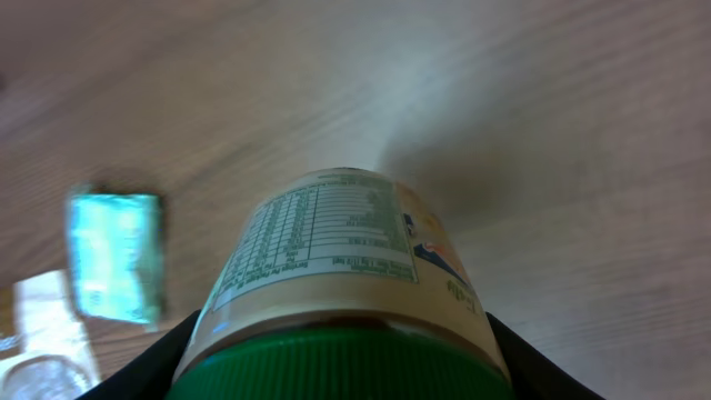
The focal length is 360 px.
**What is the depth value of point column 660, row 136?**
Point column 660, row 136 has a depth from the camera of 21.7 centimetres.

**What is the depth value of point column 383, row 273?**
Point column 383, row 273 has a depth from the camera of 6.7 centimetres.

**What is the depth value of point column 147, row 141?**
Point column 147, row 141 has a depth from the camera of 29.5 centimetres.

**What is the depth value of point column 341, row 230?**
Point column 341, row 230 has a depth from the camera of 7.7 centimetres.

**What is the depth value of point column 416, row 159?**
Point column 416, row 159 has a depth from the camera of 25.1 centimetres.

